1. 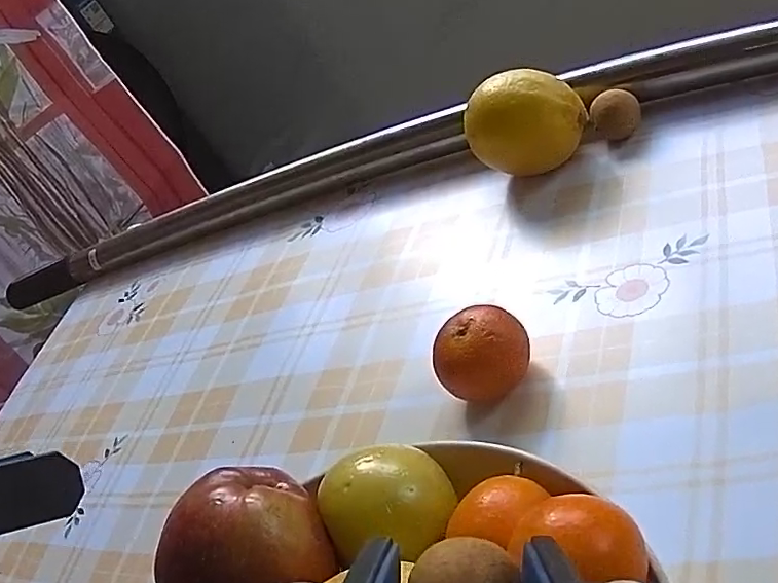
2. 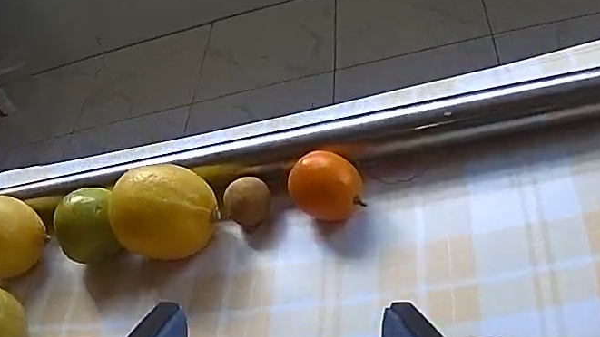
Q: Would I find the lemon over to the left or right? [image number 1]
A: right
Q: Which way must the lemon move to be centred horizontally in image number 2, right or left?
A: right
